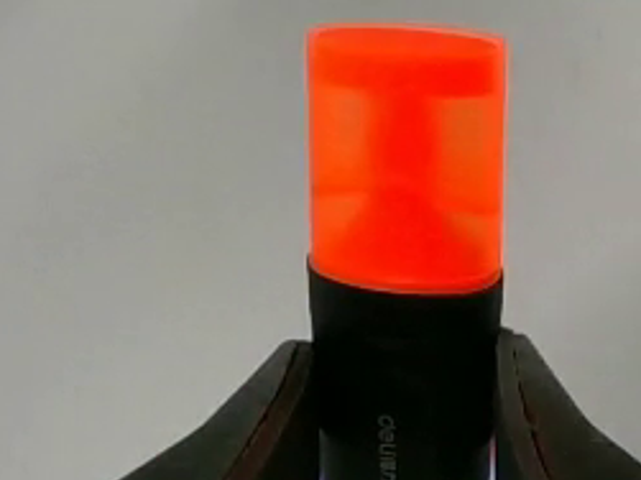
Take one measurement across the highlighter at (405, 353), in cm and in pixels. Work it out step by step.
Actual size ≈ 2.4 cm
Edge pixels: (315, 353), (494, 353)
Size in pixels = 494 - 315 = 179 px
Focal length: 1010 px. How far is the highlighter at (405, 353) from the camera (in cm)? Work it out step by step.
Depth = focal length * actual size / size in pixels = 1010 * 2.4 / 179 = 13.5 cm
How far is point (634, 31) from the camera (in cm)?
27.4
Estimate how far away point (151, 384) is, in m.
0.369
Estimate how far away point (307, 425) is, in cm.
12.0
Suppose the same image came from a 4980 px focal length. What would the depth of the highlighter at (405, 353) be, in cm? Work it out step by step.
Depth = focal length * actual size / size in pixels = 4980 * 2.4 / 179 = 66.8 cm
